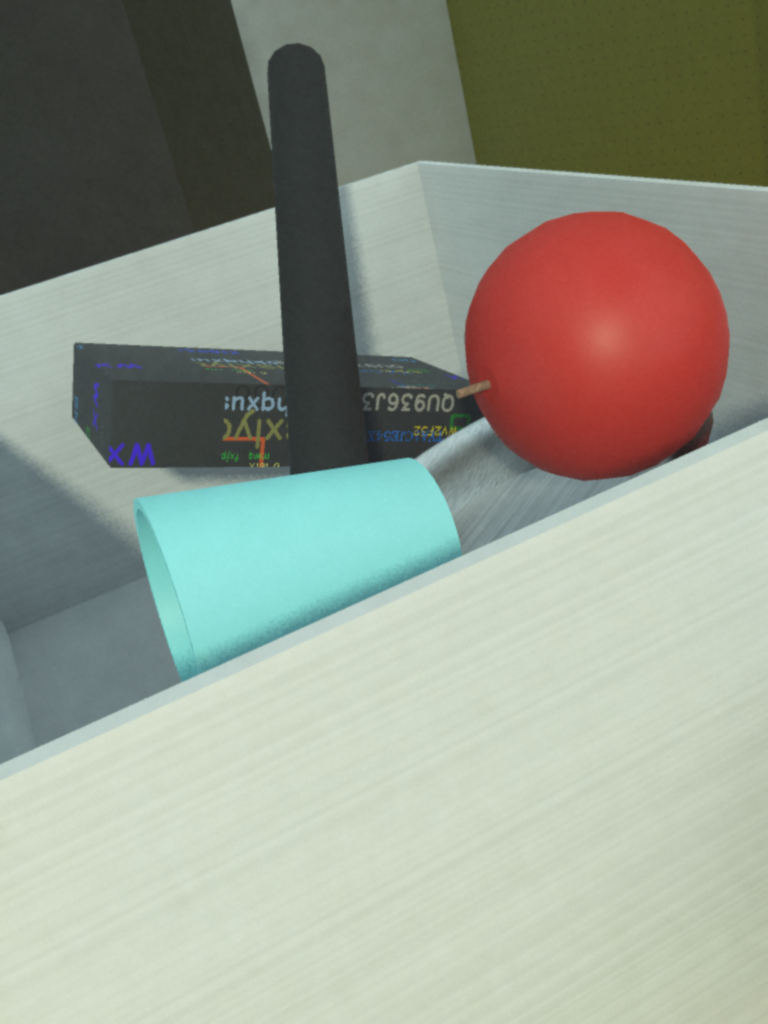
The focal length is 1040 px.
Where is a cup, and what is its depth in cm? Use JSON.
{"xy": [285, 553], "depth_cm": 26.4}
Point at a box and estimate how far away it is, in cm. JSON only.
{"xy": [244, 406], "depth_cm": 42.3}
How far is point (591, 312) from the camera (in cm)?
27.5
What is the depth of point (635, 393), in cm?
27.8
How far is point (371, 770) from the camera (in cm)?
17.9
